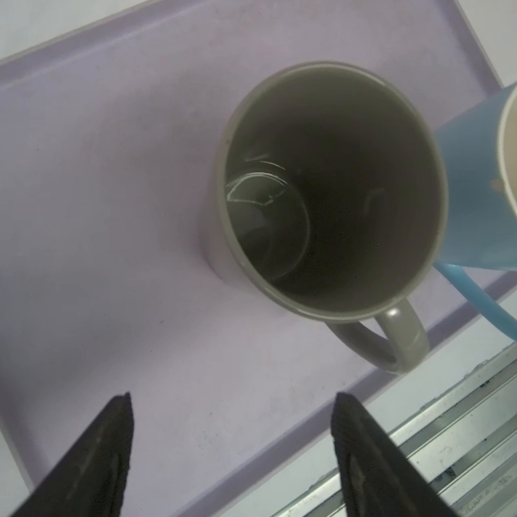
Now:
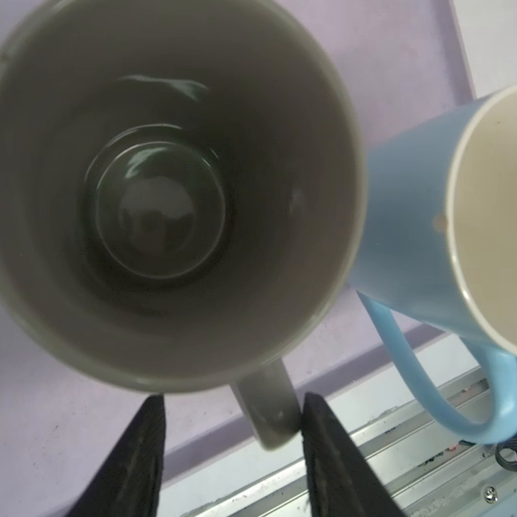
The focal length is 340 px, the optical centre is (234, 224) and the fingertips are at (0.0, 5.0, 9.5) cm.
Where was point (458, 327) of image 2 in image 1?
out of view
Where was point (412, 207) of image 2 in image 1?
[472, 178]
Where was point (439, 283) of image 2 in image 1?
[507, 232]
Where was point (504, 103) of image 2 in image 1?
out of view
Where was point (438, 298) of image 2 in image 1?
[508, 244]
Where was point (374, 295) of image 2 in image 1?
[450, 260]
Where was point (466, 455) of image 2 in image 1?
out of view
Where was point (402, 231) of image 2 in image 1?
[467, 199]
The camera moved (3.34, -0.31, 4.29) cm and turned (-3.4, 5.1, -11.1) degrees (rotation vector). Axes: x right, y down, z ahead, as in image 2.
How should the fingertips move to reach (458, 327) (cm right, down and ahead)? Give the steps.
Match in image 1: out of view, so can't triangulate
Depth by eye ≈ 11.1 cm
Right of the camera ≈ 7.3 cm
Down from the camera ≈ 3.2 cm
Offset = (right, down, depth) − fingertips = (7.3, 3.2, 11.1) − (0.0, 5.0, 9.5) = (7.3, -1.8, 1.6) cm
Between the fingers? no
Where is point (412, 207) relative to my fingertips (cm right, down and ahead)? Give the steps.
Match in image 1: (472, 178)
Lens distortion: small
Without the rotation = (472, 178) rotated by (3.4, -5.1, 11.1) degrees = (437, 202)
Disparity in x = 437 − 412 = 25 px
Pixels from centre = 437 − 234 = 203 px
Depth = (focal length × move right − pixels from centre × move ahead) ÷ disparity = (340 × 3.34 − 203 × 4.29) ÷ 25 = (1135.6 − 870.87) ÷ 25 = 264.73 ÷ 25 = 10.6 cm
Right of the camera = (x − centre x) × depth ÷ focal length = (412 − 234) × 10.6 ÷ 340 = 5.5 cm
Down from the camera = (y − centre y) × depth ÷ focal length = (207 − 224) × 10.6 ÷ 340 = -0.5 cm
Offset = (right, down, depth) − fingertips = (5.5, -0.5, 10.6) − (0.0, 5.0, 9.5) = (5.5, -5.5, 1.1) cm
Between the fingers? no
